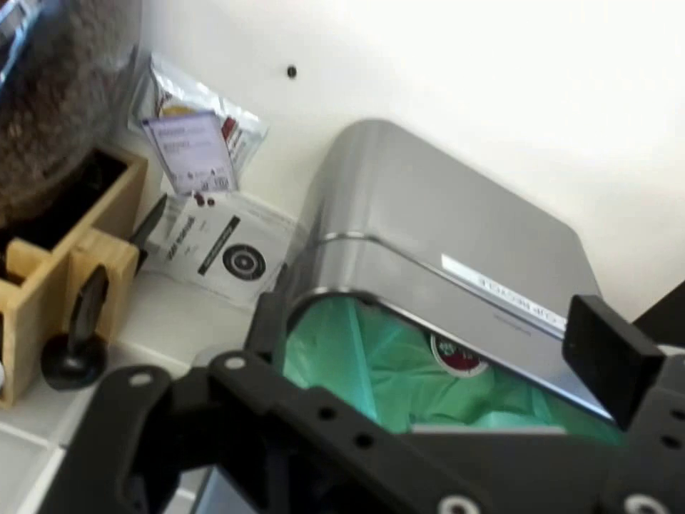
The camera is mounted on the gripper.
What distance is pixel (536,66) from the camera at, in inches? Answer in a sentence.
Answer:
The camera is separated from pixel (536,66) by 15.4 inches.
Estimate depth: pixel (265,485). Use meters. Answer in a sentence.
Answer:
Along the camera's viewing axis, pixel (265,485) is 0.100 meters out.
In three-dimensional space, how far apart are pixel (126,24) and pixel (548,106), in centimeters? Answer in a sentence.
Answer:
The distance separating pixel (126,24) and pixel (548,106) is roughly 31.7 centimeters.
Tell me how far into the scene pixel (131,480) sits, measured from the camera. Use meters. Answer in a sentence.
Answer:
Looking through the camera, pixel (131,480) is about 0.081 meters away.
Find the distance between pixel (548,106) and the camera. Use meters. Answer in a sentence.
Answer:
In camera coordinates, pixel (548,106) has a depth of 0.408 meters.
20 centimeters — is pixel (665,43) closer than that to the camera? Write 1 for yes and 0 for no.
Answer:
0
